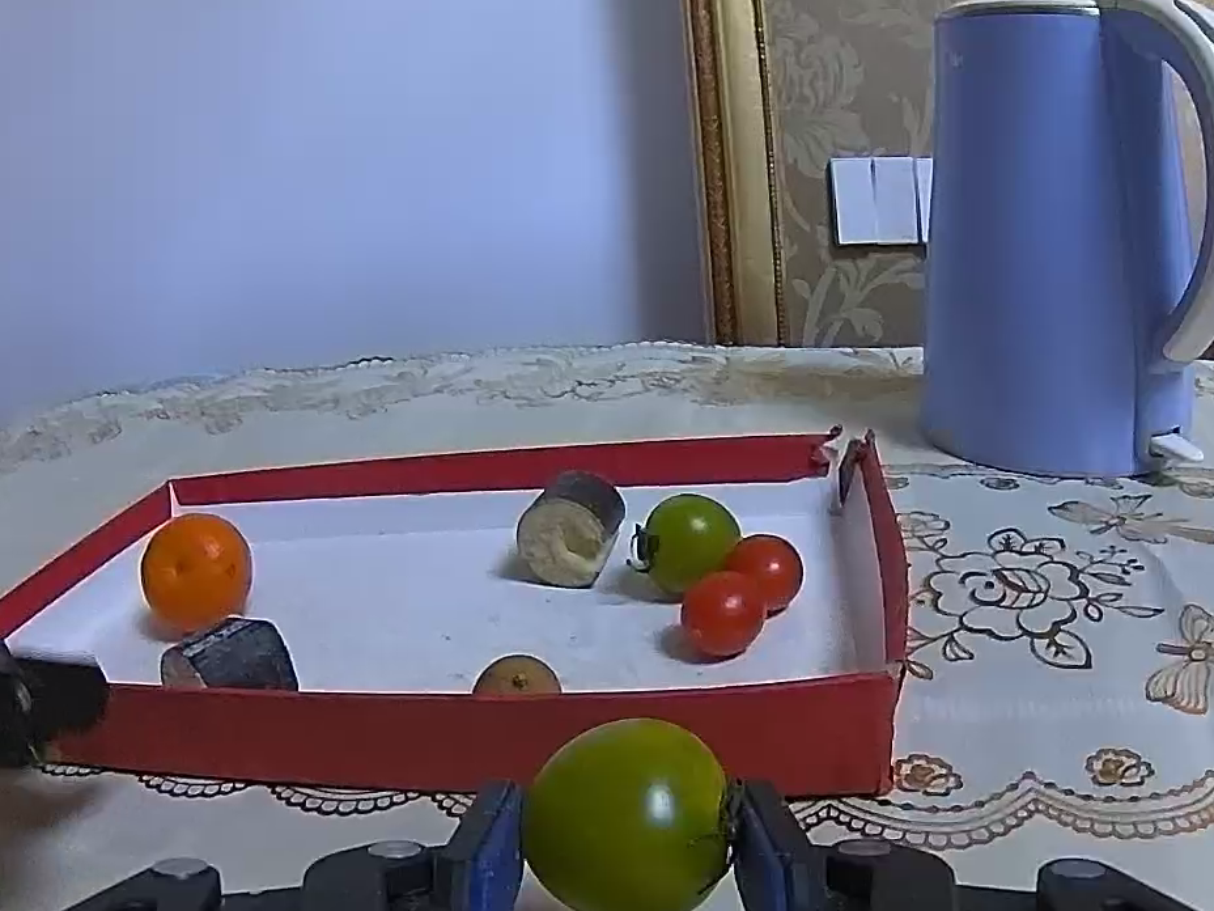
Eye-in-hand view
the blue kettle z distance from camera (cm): 41.1
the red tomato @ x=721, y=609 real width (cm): 2.6
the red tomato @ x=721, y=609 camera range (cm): 30.2
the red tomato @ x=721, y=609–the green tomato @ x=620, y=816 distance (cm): 17.5
